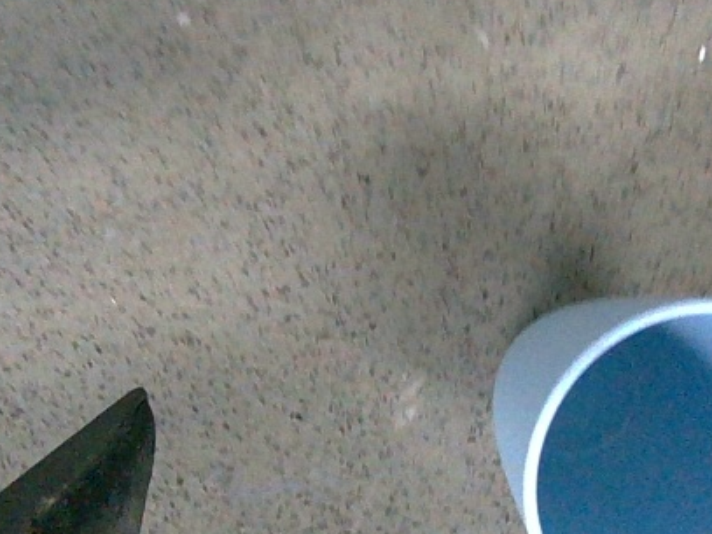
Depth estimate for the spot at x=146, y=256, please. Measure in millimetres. 247 mm
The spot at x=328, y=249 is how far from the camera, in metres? 0.246 m
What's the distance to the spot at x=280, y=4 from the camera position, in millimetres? 251 mm
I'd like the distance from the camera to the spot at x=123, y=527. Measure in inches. 3.6 in
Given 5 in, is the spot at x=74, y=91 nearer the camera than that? nope
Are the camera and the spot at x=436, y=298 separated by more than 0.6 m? nope
